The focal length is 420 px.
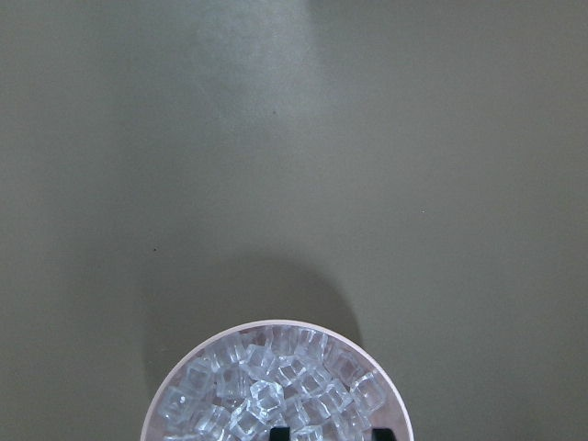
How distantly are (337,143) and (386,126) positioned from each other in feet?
0.164

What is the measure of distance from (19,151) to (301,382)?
0.336 m

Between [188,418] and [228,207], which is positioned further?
[228,207]

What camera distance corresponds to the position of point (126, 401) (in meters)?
0.397

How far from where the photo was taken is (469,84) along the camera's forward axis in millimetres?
413

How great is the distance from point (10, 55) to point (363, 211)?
14.53 inches

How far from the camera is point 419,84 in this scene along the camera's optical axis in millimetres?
412

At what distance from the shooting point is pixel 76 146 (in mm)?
403

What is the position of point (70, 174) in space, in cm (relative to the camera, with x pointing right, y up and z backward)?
(-21.3, 4.3, -40.2)

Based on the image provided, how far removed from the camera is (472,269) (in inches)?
16.04

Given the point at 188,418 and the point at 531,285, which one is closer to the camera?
the point at 188,418

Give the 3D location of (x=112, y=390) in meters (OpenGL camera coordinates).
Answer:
(-0.171, -0.161, -0.397)

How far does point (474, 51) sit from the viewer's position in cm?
41.4

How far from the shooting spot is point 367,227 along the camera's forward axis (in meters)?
0.407

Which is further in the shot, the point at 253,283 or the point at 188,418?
the point at 253,283

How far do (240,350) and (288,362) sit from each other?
1.62 inches

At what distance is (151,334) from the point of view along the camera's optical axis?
1.309ft

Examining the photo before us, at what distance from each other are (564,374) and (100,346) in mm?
442

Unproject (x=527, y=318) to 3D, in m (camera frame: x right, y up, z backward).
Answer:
(0.223, -0.095, -0.407)

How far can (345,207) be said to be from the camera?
1.334 feet

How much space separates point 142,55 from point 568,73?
414mm
